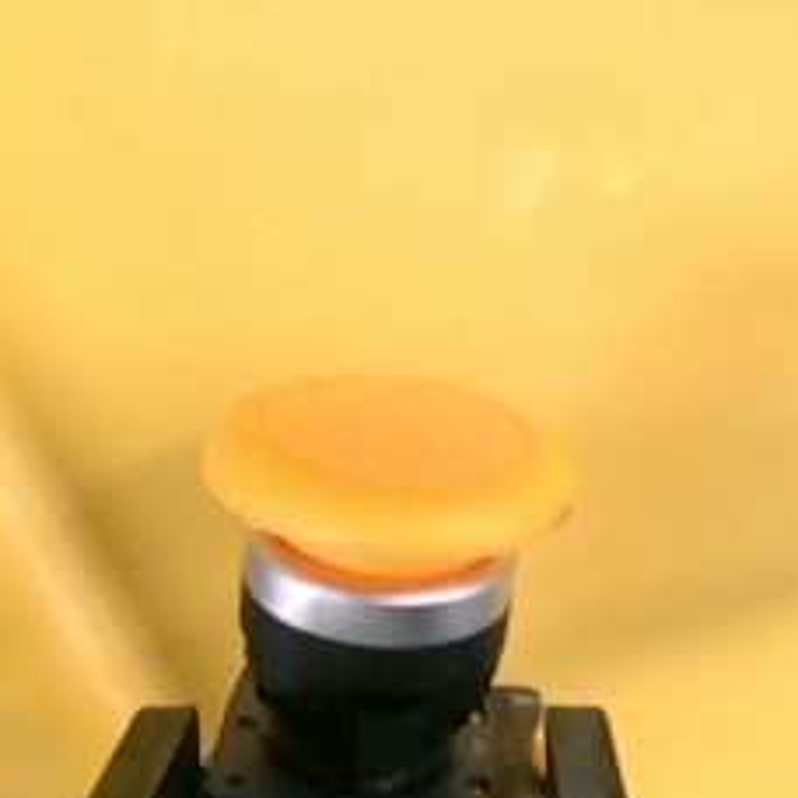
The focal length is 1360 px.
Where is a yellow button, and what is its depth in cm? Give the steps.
Location: (393, 477)
Edge pixels: (204, 477), (572, 477)
Span in pixels = 572 − 204 = 368 px
True span ≈ 3.9 cm
Distance = focal length × true span / span in pixels = 1360 × 3.9 / 368 = 14.4 cm
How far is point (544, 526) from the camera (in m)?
0.141
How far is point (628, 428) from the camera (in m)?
0.238
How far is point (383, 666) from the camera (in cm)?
13.8
